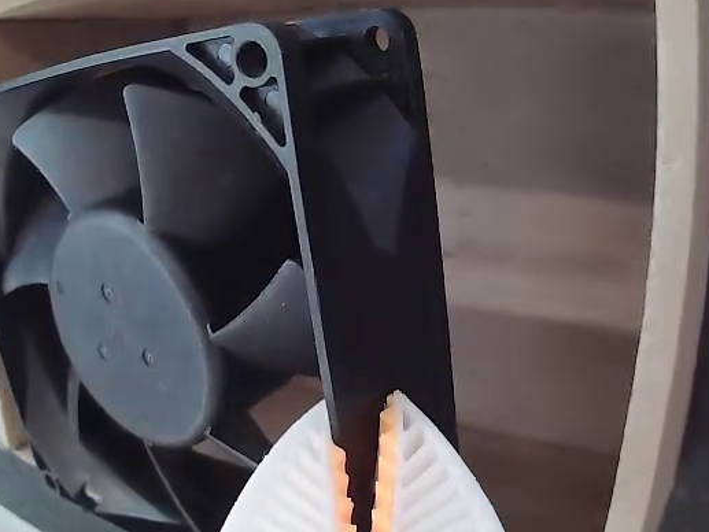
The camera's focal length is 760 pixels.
Q: The box seen at (x=675, y=292) or point (x=445, y=457): which one is farther away from the camera? Answer in a sentence.
A: Out of the box seen at (x=675, y=292) and point (x=445, y=457), the one further from the camera is point (x=445, y=457).
Q: The fan seen at (x=140, y=321) or point (x=519, y=277): which one is farther away from the camera? Answer in a sentence.
A: Out of the fan seen at (x=140, y=321) and point (x=519, y=277), the one further from the camera is point (x=519, y=277).
Q: Point (x=203, y=346) or point (x=597, y=26): which one is farther away from the camera? Answer in a sentence.
A: Out of point (x=203, y=346) and point (x=597, y=26), the one further from the camera is point (x=597, y=26).
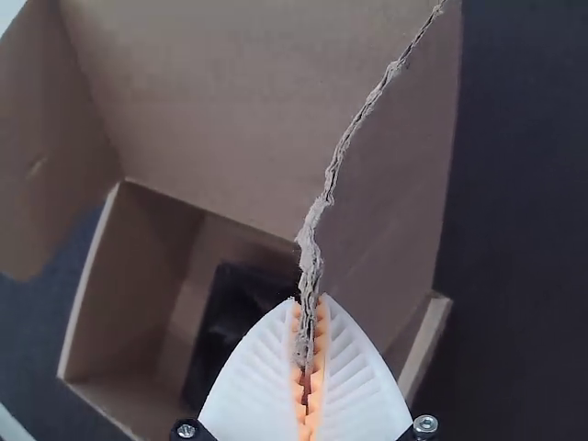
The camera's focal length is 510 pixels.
Q: Point (x=154, y=196) or point (x=110, y=139): which one is farther away from the camera? Answer in a sentence.
A: Out of point (x=154, y=196) and point (x=110, y=139), the one further from the camera is point (x=154, y=196).
Q: Point (x=468, y=360) or point (x=168, y=248): which one is farther away from the camera? Answer in a sentence.
A: Out of point (x=468, y=360) and point (x=168, y=248), the one further from the camera is point (x=168, y=248).
Q: Point (x=512, y=253) or point (x=205, y=263): which one is farther away from the camera? Answer in a sentence.
A: Out of point (x=512, y=253) and point (x=205, y=263), the one further from the camera is point (x=205, y=263).
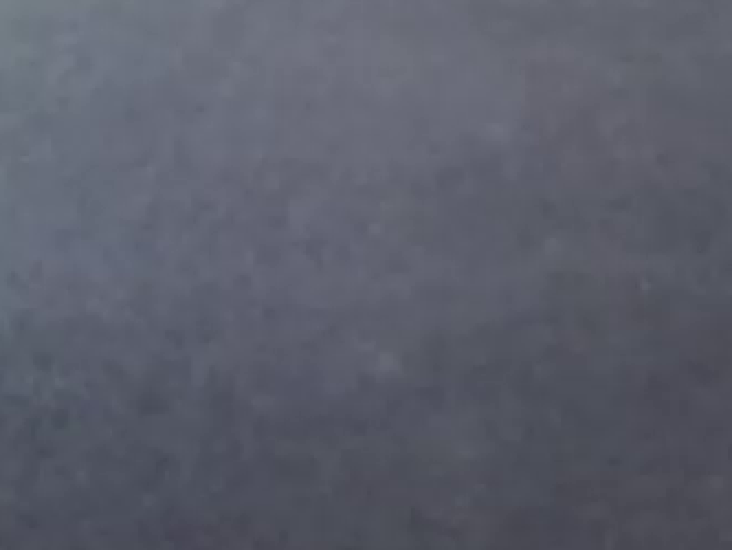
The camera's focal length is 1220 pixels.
Q: Point (x=423, y=423) or point (x=304, y=155): which one is farther away from the camera? Answer in a sentence.
A: Out of point (x=423, y=423) and point (x=304, y=155), the one further from the camera is point (x=304, y=155).
Q: Point (x=355, y=489) or point (x=700, y=100): which one is farther away from the camera? Answer in a sentence.
A: Out of point (x=355, y=489) and point (x=700, y=100), the one further from the camera is point (x=700, y=100).
Q: Point (x=396, y=75) or point (x=91, y=469): which one is farther away from the camera? Answer in a sentence.
A: Out of point (x=396, y=75) and point (x=91, y=469), the one further from the camera is point (x=396, y=75).
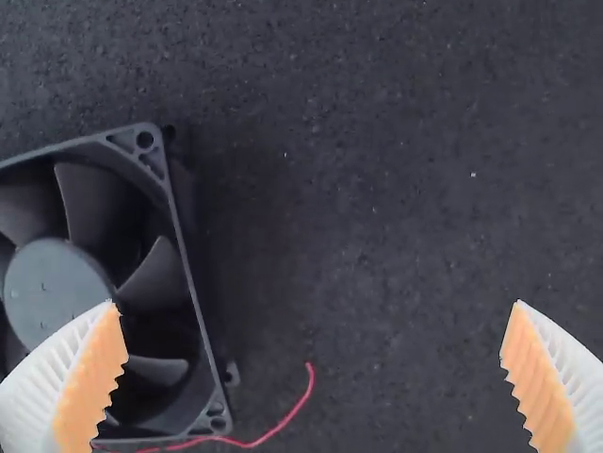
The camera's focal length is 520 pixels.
Q: Point (x=251, y=415) or point (x=397, y=81): which one is farther away from the camera? Answer in a sentence.
A: Out of point (x=251, y=415) and point (x=397, y=81), the one further from the camera is point (x=251, y=415).
Q: Point (x=575, y=74) or point (x=360, y=408): which one is farther away from the camera? Answer in a sentence.
A: Out of point (x=575, y=74) and point (x=360, y=408), the one further from the camera is point (x=360, y=408).
